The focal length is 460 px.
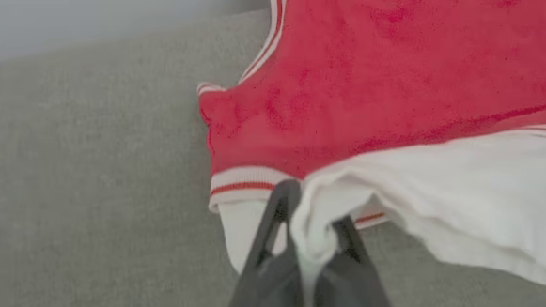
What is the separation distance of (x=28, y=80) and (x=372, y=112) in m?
0.190

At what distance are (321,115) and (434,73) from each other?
6.1 centimetres

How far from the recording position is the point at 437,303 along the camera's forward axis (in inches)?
7.76

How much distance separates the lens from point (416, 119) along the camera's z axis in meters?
0.211

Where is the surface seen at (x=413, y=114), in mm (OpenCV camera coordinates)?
(65, -18, 212)

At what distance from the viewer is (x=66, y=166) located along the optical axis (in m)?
0.238

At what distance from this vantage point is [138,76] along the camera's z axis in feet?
0.842

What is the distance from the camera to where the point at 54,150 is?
0.243 metres

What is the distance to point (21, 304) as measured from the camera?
21.5cm

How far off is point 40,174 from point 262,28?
13.9 cm

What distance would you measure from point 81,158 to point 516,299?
216mm

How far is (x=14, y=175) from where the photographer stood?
240 millimetres

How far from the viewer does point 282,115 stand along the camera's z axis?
0.712 ft

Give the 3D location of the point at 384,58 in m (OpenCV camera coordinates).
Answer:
(0.056, -0.048, 0.226)

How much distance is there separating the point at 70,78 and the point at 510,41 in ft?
0.773

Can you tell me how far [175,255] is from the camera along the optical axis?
0.708ft

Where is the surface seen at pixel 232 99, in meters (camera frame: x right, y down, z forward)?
(-0.021, -0.028, 0.235)

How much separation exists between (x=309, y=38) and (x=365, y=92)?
0.043 metres
